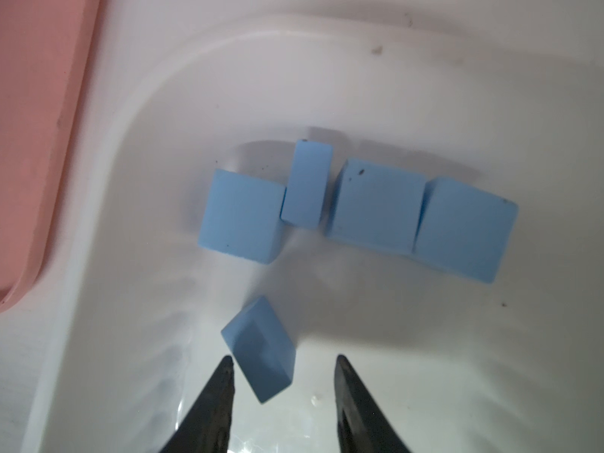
Should the camera pan left to bring the white tray seen at column 509, row 365 to the centre of the shot?
no

Pushed sideways the short way to the frame's border, which border does the pink tray seen at column 5, row 51 hit, left or right?
left

